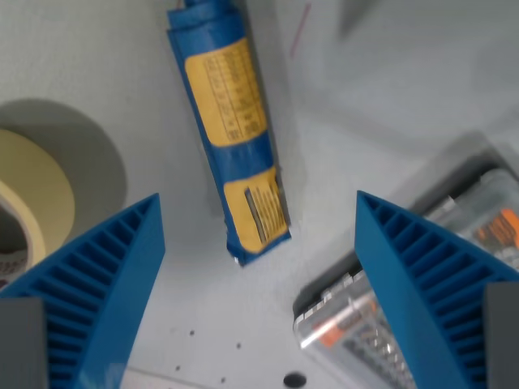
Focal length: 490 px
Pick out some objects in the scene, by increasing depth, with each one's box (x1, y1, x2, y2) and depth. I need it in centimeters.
1. blue wrapped tube: [168, 0, 290, 265]; 24.2 cm
2. masking tape roll: [0, 130, 75, 270]; 26.9 cm
3. clear plastic battery case: [294, 169, 519, 389]; 33.7 cm

